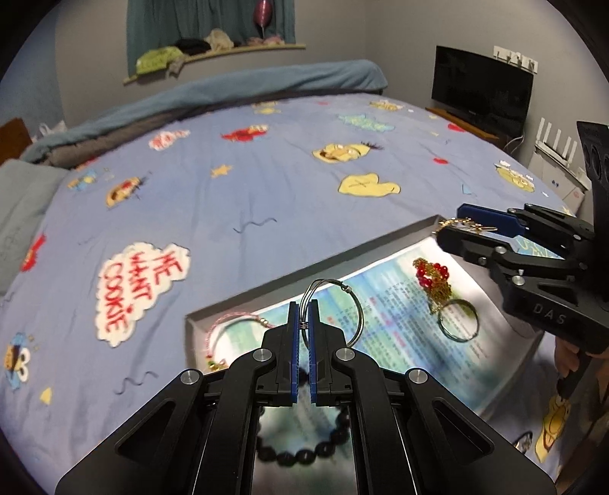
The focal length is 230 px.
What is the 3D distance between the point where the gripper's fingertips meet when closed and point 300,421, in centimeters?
9.6

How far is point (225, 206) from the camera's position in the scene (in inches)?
12.95

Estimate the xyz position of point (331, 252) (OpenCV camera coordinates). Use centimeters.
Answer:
(3.0, 0.1, 25.8)

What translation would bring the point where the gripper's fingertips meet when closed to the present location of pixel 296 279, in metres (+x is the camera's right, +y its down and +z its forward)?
(-0.007, -0.010, 0.079)

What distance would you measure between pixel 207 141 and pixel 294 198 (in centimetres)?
39.1

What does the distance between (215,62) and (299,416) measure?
221.3 centimetres

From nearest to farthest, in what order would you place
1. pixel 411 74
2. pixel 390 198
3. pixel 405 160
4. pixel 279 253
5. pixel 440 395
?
pixel 440 395 → pixel 279 253 → pixel 390 198 → pixel 405 160 → pixel 411 74

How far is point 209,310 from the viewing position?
0.613ft

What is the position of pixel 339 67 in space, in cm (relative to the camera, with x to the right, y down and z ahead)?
(16.5, -86.6, 84.8)

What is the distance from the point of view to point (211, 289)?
232mm

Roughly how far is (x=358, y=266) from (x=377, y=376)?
0.176 m

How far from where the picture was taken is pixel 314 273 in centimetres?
21.3

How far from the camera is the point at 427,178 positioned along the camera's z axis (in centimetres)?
36.9

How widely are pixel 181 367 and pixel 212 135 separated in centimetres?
60.8

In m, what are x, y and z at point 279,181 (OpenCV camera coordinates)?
(-0.041, -0.114, 0.369)

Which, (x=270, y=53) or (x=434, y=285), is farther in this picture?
(x=270, y=53)

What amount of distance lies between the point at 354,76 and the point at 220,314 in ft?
3.753

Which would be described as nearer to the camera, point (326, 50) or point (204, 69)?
point (204, 69)

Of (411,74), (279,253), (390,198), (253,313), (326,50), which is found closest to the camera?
(253,313)

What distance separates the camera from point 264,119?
0.633 metres

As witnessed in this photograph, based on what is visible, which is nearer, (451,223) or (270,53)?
(451,223)

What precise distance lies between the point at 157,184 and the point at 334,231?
0.376 meters

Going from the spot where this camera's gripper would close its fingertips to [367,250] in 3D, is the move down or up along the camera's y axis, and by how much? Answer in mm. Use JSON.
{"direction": "up", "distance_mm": 35}

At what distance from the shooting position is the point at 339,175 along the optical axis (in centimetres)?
37.4

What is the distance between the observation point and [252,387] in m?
0.060

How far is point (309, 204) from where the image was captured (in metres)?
0.321

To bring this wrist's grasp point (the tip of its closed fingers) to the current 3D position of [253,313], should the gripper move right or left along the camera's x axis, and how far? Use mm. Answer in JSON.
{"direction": "left", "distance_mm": 47}
